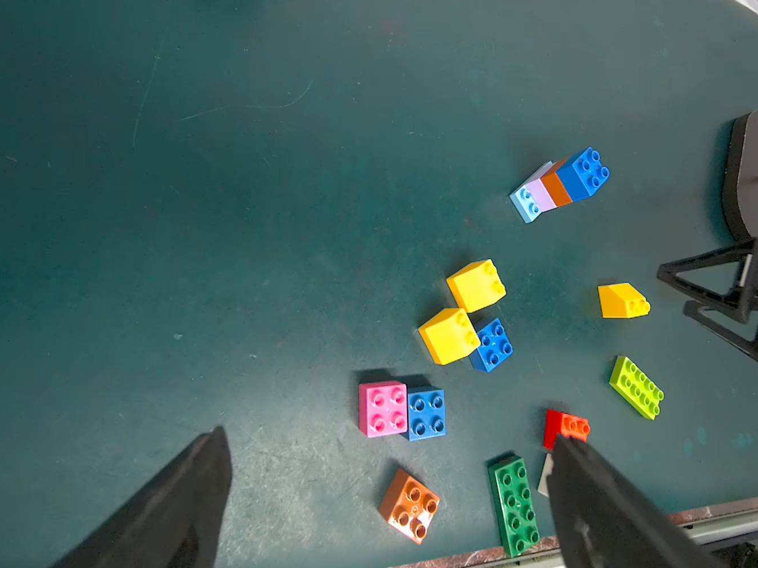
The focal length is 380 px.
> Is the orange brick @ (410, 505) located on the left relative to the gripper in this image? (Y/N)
N
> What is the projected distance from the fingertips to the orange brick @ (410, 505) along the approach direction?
About 103mm.
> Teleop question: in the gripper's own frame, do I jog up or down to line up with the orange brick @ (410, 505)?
Down.
